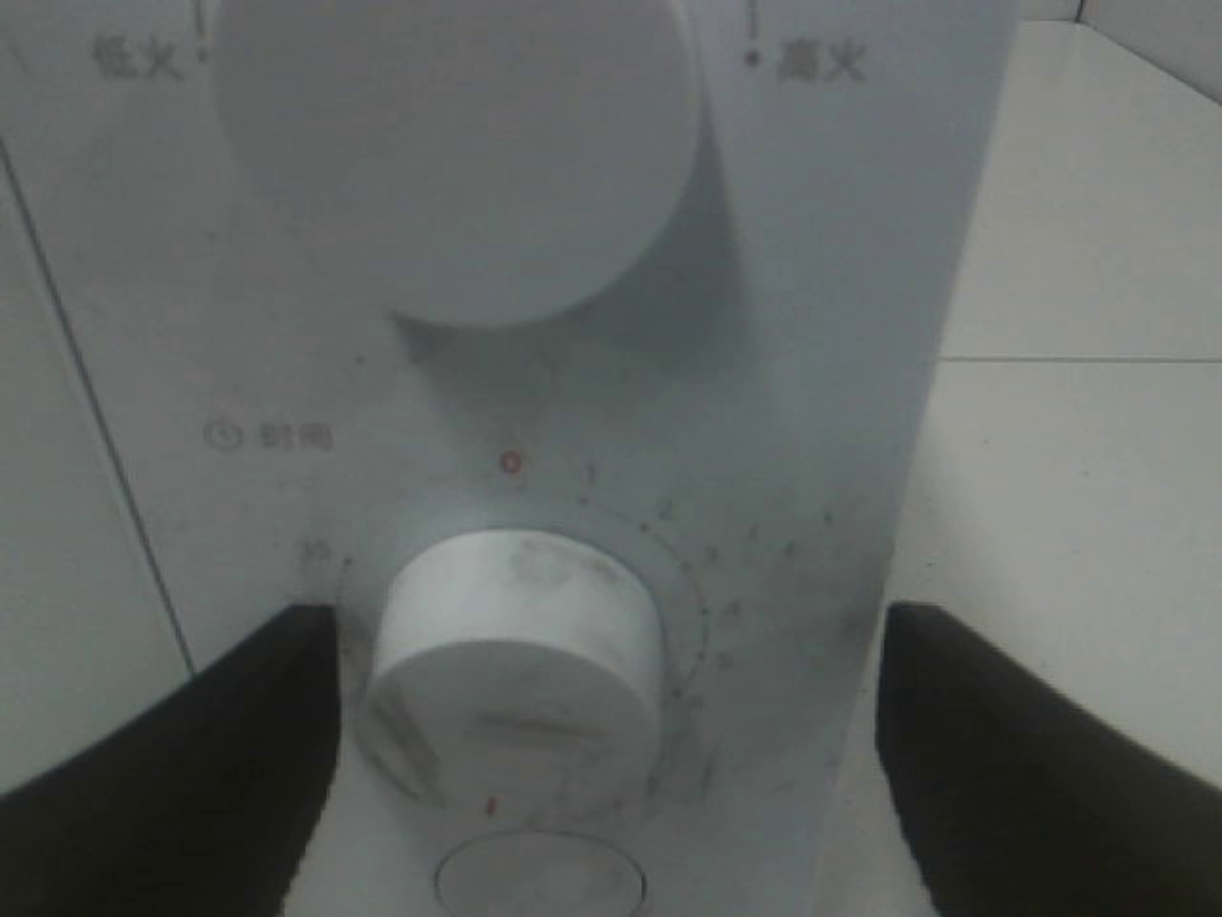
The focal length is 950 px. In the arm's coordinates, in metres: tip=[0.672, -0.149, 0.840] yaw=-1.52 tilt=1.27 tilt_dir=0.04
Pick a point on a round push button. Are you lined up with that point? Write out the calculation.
Round push button: at (545, 885)
Going straight down, the gripper lands at: (611, 667)
Gap right in the image ~ -0.009 m
Gap up in the image ~ 0.005 m (as if seen from straight overhead; perspective puts the point's pixel below the landing spot)
Image right, in the arm's axes = (cos(yaw), sin(yaw)) = (cos(-1.52), sin(-1.52)) = (0.051, -0.999)
Image up, in the arm's axes = (-sin(yaw), cos(yaw)) = (0.999, 0.051)
Move = gap right * image right + gap up * image up = -0.009 * (0.051, -0.999) + 0.005 * (0.999, 0.051) = (0.005, 0.009) m
Target = tip + move = (0.672, -0.149) + (0.005, 0.009) = (0.677, -0.140) m
Length of the move = sqrt(0.005**2 + 0.009**2) = 0.010 m
Lined up (within 0.02 m)? 0.010 < 0.02, so yes
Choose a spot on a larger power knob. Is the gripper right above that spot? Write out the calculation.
Larger power knob: at (461, 155)
Going straight down, the gripper lands at: (611, 667)
Gap right in the image ~ -0.015 m
Gap up in the image ~ -0.001 m
Image right, in the arm's axes = (cos(yaw), sin(yaw)) = (cos(-1.52), sin(-1.52)) = (0.051, -0.999)
Image up, in the arm's axes = (-sin(yaw), cos(yaw)) = (0.999, 0.051)
Move = gap right * image right + gap up * image up = -0.015 * (0.051, -0.999) + (-0.001) * (0.999, 0.051) = (-0.002, 0.015) m
Target = tip + move = (0.672, -0.149) + (-0.002, 0.015) = (0.670, -0.134) m
Length of the move = sqrt((-0.002)**2 + 0.015**2) = 0.015 m
Lined up (within 0.02 m)? 0.015 < 0.02, so yes
